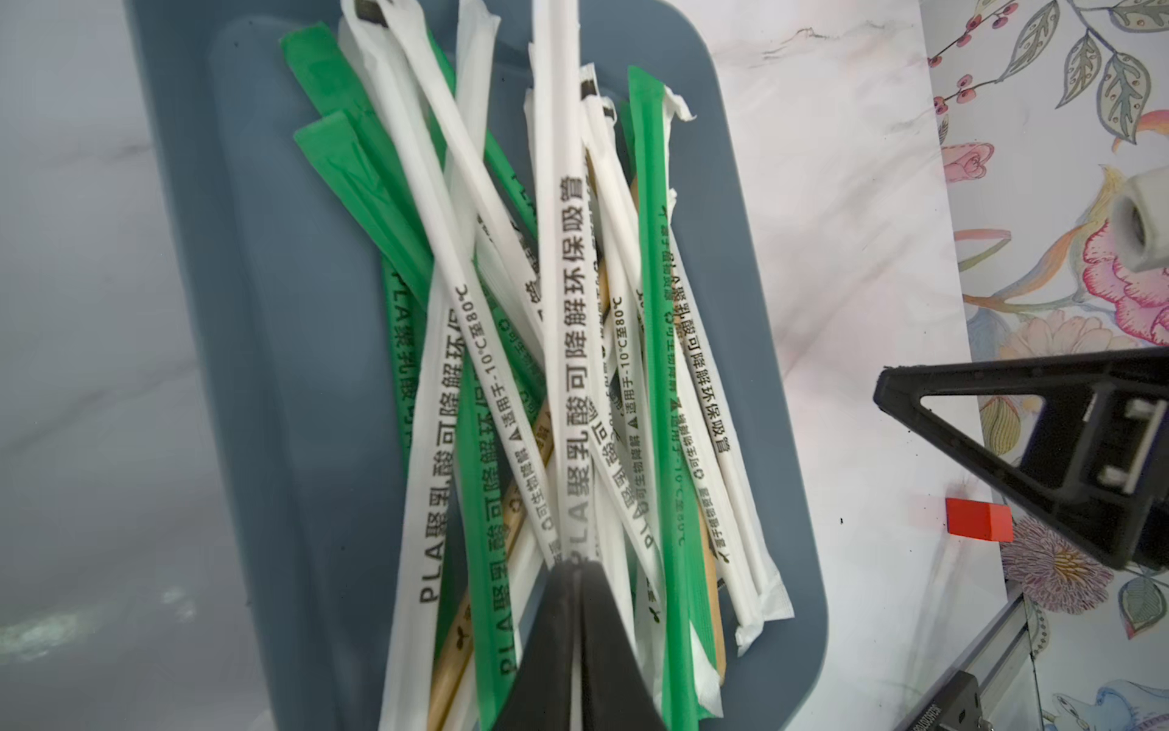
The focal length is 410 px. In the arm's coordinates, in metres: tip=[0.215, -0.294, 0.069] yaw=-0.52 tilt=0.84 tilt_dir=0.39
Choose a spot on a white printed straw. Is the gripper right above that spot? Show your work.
White printed straw: at (570, 315)
Where the gripper would land: (515, 552)
Error right in the image ≈ 0.009 m
Error up in the image ≈ 0.066 m
Image right, in the arm's axes = (cos(yaw), sin(yaw)) = (cos(-0.52), sin(-0.52)) = (0.868, -0.497)
Image up, in the arm's axes = (-sin(yaw), cos(yaw)) = (0.497, 0.868)
Move = error right × image right + error up × image up = 0.009 × (0.868, -0.497) + 0.066 × (0.497, 0.868) = (0.041, 0.053) m
Goal = tip + move = (0.215, -0.294) + (0.041, 0.053) = (0.256, -0.241) m
Distance to move = √(0.041² + 0.053²) = 0.067 m
Lined up (within 0.02 m)? 0.067 ≥ 0.02, so no
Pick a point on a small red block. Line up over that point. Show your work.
Small red block: at (978, 519)
Where the gripper would land: (515, 552)
Error right in the image ≈ 0.439 m
Error up in the image ≈ -0.040 m, ignoring height (the point only appears above the landing spot because of the viewpoint)
Image right, in the arm's axes = (cos(yaw), sin(yaw)) = (cos(-0.52), sin(-0.52)) = (0.868, -0.497)
Image up, in the arm's axes = (-sin(yaw), cos(yaw)) = (0.497, 0.868)
Move = error right × image right + error up × image up = 0.439 × (0.868, -0.497) + (-0.040) × (0.497, 0.868) = (0.361, -0.253) m
Goal = tip + move = (0.215, -0.294) + (0.361, -0.253) = (0.576, -0.547) m
Distance to move = √(0.361² + (-0.253)²) = 0.441 m
Lined up already (within 0.02 m)? 0.441 ≥ 0.02, so no
